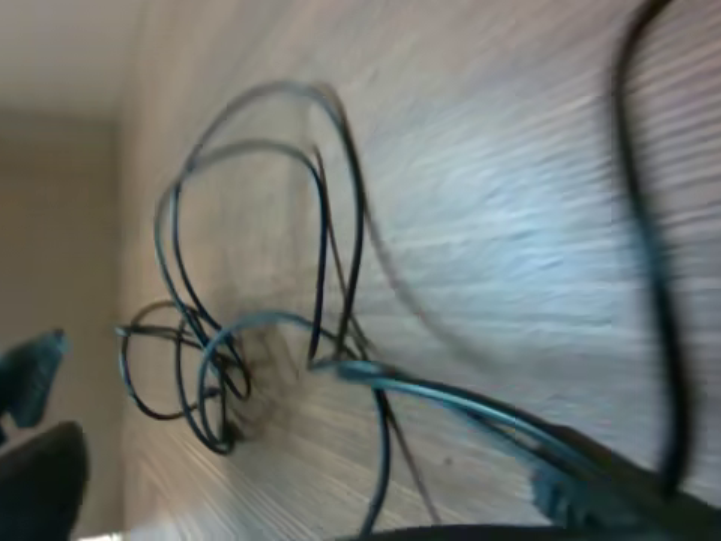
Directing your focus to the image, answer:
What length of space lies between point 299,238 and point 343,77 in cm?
8.4

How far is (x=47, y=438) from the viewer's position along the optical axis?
78 millimetres

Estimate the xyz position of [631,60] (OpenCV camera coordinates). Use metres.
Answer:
(0.063, -0.049, 0.119)

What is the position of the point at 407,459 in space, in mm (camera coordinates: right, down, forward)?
(18, 72, 188)

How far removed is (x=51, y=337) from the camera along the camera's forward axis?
0.36 m

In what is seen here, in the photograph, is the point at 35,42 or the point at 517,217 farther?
the point at 35,42

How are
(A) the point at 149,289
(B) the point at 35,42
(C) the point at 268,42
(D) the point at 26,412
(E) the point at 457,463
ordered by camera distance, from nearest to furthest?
(E) the point at 457,463, (C) the point at 268,42, (D) the point at 26,412, (A) the point at 149,289, (B) the point at 35,42

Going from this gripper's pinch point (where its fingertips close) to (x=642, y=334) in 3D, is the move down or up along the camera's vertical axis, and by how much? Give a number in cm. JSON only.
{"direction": "up", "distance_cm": 2.0}

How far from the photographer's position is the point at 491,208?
0.501ft

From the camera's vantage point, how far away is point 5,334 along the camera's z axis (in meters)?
0.80

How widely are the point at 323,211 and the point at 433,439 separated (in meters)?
0.12

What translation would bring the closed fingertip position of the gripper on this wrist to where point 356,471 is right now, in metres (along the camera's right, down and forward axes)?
(0.007, 0.054, 0.122)

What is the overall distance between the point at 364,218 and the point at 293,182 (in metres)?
0.07

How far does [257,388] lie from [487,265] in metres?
0.20

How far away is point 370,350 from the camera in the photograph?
20.6 cm

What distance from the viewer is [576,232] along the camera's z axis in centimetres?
13.1

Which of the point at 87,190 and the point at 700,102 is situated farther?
the point at 87,190

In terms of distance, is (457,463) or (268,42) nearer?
(457,463)

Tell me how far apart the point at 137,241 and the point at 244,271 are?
42.9cm

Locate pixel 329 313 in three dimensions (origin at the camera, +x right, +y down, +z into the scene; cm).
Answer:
(-1.5, 2.1, 23.4)

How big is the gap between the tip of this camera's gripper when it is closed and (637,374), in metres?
0.08

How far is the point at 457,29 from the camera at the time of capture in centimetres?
16.3

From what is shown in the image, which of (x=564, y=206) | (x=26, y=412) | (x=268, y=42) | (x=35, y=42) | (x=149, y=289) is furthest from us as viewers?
(x=35, y=42)

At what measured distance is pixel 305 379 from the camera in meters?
0.26

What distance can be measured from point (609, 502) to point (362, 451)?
0.480 feet

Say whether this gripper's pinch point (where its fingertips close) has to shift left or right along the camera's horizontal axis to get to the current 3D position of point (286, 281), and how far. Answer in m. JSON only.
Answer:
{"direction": "left", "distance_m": 0.034}

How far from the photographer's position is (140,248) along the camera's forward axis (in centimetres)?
65.6
